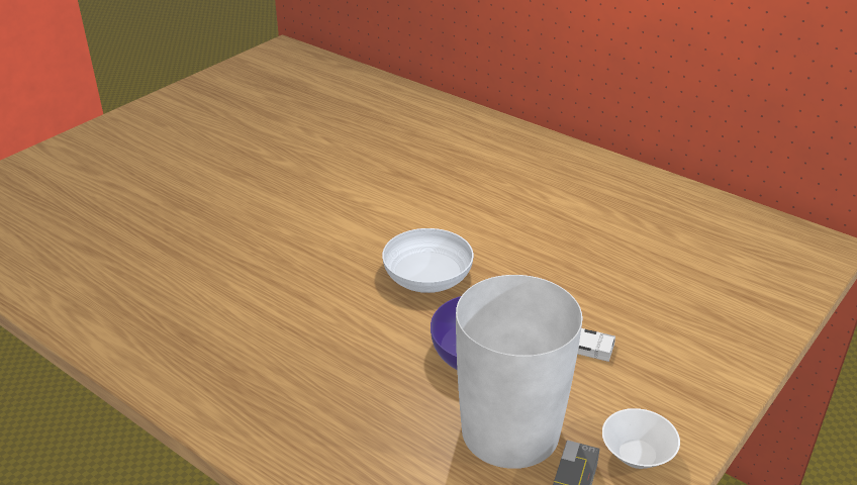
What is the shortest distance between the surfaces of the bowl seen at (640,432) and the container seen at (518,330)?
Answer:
0.045 m
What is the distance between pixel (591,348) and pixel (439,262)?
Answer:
0.274 m
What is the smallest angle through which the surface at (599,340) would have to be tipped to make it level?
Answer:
0°
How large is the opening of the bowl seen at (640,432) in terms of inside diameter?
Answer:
0.083 m
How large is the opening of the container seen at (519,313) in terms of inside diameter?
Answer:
0.132 m
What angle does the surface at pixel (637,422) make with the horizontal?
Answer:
53°
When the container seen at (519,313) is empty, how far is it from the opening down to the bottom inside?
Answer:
0.179 m
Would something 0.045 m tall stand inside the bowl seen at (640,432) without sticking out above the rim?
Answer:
no
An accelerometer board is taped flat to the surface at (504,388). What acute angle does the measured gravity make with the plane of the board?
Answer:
2°
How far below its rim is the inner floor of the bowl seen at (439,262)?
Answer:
0.031 m
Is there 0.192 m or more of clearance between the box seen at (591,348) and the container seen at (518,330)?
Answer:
no
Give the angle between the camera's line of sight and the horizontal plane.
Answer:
36°
